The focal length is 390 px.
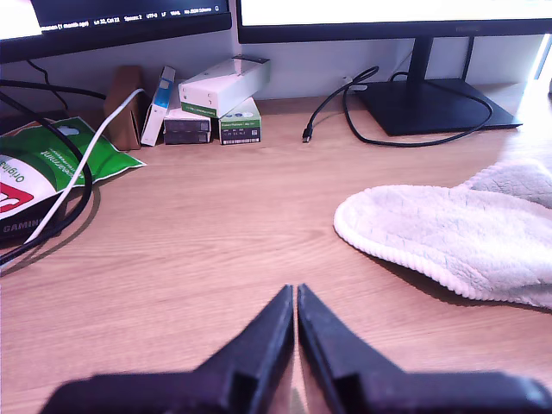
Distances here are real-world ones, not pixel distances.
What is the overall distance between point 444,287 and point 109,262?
0.253 meters

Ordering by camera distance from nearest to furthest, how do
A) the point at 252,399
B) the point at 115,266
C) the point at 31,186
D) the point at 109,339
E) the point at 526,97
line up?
the point at 252,399
the point at 109,339
the point at 115,266
the point at 31,186
the point at 526,97

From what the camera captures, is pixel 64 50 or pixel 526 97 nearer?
pixel 64 50

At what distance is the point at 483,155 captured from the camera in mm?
449

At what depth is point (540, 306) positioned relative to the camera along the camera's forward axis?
26.9 cm

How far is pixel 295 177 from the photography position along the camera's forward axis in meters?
0.408

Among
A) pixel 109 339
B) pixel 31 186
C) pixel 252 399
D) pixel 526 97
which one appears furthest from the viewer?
pixel 526 97

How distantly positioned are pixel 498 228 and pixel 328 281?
13.7 cm

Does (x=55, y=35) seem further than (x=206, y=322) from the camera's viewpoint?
Yes

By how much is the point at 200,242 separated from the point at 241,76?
24.5 centimetres

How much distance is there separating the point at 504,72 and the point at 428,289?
1.735 feet

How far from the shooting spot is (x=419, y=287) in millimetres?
286

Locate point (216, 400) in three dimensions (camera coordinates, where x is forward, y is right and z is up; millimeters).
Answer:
(54, -9, -26)

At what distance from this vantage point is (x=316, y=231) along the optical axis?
0.337 meters

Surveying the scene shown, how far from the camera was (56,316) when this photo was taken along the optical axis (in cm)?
26.0

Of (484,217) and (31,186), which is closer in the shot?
(484,217)

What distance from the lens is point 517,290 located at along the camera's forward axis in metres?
0.259

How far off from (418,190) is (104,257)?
0.269 metres

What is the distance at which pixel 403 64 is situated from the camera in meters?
0.608

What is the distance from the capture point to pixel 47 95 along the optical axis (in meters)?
0.515

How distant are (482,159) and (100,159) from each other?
0.415m

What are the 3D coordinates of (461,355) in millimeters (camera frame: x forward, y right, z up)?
(241, 110, -88)

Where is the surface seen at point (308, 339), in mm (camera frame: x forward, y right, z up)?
(99, 7, -32)
